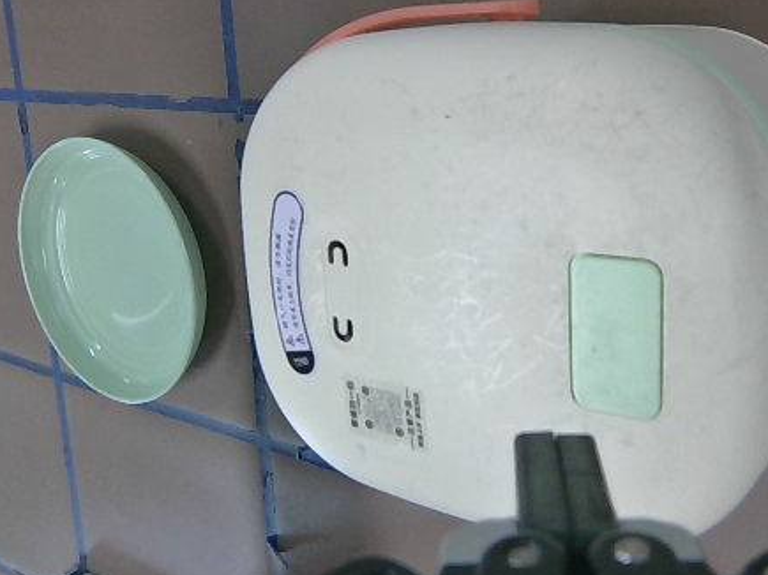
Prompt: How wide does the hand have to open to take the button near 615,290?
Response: Around 2.5 cm, I'd say.

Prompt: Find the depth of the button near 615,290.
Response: Roughly 21.5 cm.

